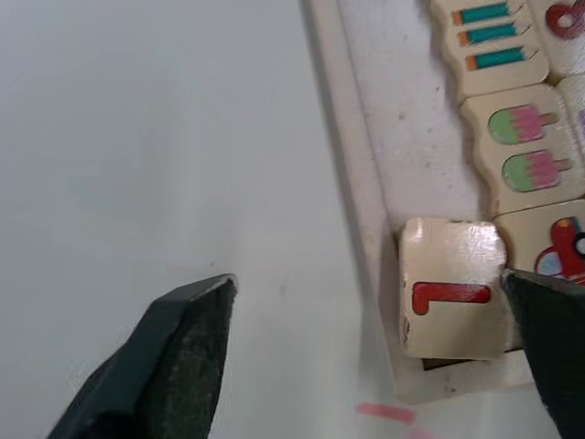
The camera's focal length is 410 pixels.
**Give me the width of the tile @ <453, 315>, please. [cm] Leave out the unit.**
2.6

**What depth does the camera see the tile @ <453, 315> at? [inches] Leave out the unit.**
4.2

